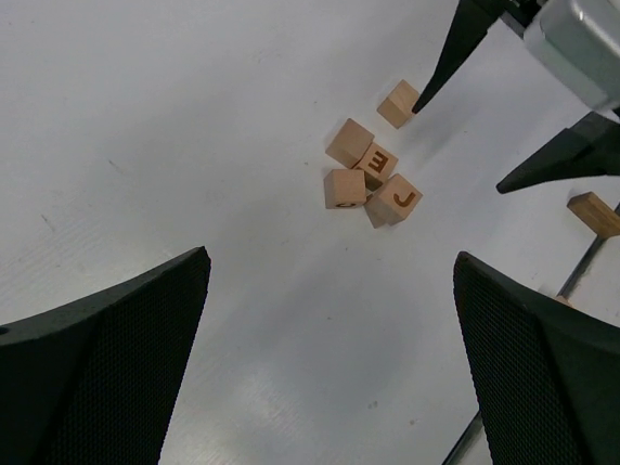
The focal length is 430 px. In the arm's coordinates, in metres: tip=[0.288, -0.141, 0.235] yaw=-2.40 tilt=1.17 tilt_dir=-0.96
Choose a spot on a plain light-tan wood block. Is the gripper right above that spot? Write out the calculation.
Plain light-tan wood block: at (348, 147)
Where the gripper would land: (263, 296)
Error right in the image ≈ 0.064 m
Error up in the image ≈ 0.131 m
Image right, in the arm's axes = (cos(yaw), sin(yaw)) = (cos(-2.40), sin(-2.40)) = (-0.737, -0.675)
Image up, in the arm's axes = (-sin(yaw), cos(yaw)) = (0.675, -0.737)
Move = error right * image right + error up * image up = 0.064 * (-0.737, -0.675) + 0.131 * (0.675, -0.737) = (0.041, -0.140) m
Target = tip + move = (0.288, -0.141) + (0.041, -0.140) = (0.329, -0.281) m
Distance to move = sqrt(0.041^2 + (-0.140)^2) = 0.146 m
Lined up (within 0.02 m)? 0.146 >= 0.02, so no
